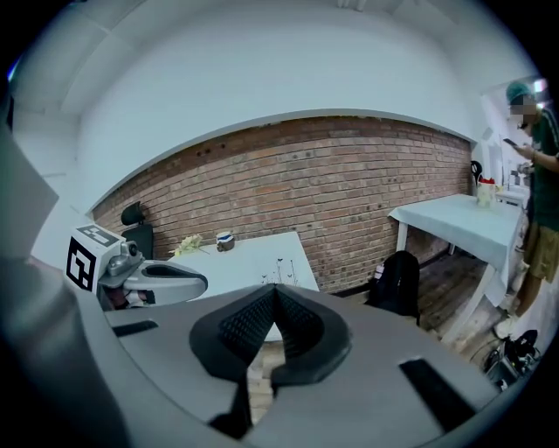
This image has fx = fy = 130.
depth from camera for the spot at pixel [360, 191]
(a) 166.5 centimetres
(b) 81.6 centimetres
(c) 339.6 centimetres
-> b
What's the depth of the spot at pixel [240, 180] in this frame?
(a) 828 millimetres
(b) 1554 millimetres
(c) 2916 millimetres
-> a
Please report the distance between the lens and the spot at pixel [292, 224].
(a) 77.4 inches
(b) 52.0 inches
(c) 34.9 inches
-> c
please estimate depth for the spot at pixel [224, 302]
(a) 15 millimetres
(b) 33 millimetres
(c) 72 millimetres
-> c
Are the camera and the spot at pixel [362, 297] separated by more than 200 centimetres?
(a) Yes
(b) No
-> b
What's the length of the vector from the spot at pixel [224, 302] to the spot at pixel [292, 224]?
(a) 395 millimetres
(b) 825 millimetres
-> b
